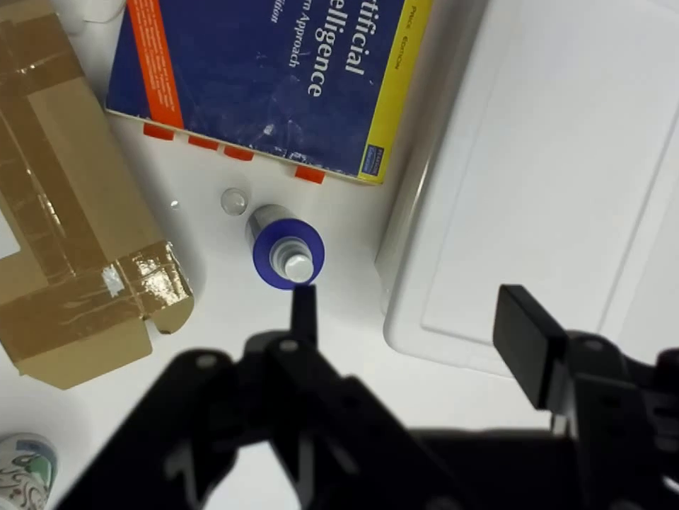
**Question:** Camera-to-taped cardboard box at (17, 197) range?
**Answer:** Maybe 38.1 cm.

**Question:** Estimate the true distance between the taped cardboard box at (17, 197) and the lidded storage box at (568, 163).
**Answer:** About 42.8 cm.

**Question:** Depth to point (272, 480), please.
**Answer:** Looks like 53.5 cm.

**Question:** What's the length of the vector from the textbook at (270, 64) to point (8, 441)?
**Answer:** They're about 40.5 cm apart.

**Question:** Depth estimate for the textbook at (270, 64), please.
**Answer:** Its depth is about 41.6 cm.

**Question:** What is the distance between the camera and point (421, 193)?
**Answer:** I'd estimate 40.8 cm.

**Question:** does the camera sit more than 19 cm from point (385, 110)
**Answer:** Yes.

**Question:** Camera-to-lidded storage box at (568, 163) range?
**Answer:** I'd estimate 42.3 cm.

